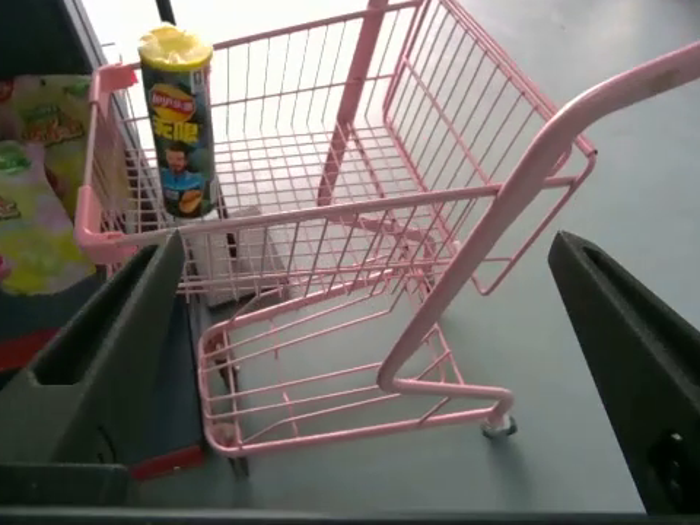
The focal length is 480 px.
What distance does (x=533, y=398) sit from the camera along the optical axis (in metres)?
1.125

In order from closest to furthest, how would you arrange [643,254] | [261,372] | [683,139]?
1. [261,372]
2. [643,254]
3. [683,139]

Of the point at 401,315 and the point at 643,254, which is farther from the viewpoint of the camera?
the point at 643,254

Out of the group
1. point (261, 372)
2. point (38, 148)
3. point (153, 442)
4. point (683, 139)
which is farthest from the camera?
point (683, 139)

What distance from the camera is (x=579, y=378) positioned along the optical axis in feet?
3.794

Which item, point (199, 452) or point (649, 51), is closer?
point (199, 452)

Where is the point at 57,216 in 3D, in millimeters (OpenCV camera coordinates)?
(-349, -54, 554)

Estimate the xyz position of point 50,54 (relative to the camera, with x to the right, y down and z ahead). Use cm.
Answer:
(-39.8, -27.6, 61.8)

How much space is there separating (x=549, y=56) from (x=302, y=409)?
74.38 inches

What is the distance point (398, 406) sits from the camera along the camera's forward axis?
105.4cm

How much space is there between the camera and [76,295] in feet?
2.049

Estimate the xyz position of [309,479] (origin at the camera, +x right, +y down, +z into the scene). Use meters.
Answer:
(-0.086, 0.447, 0.988)

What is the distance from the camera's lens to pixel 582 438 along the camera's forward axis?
42.57 inches

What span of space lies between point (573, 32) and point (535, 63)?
13.77 inches

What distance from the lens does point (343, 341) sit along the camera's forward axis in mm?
1142

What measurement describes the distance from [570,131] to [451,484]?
84.2 cm

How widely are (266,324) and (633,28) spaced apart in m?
2.246

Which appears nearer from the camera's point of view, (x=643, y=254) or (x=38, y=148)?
(x=38, y=148)

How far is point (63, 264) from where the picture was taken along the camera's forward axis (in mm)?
603

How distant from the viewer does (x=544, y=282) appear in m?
1.301

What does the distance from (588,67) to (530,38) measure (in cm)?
29.7

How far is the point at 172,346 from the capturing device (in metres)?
0.979

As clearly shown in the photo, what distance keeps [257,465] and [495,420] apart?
0.500 m
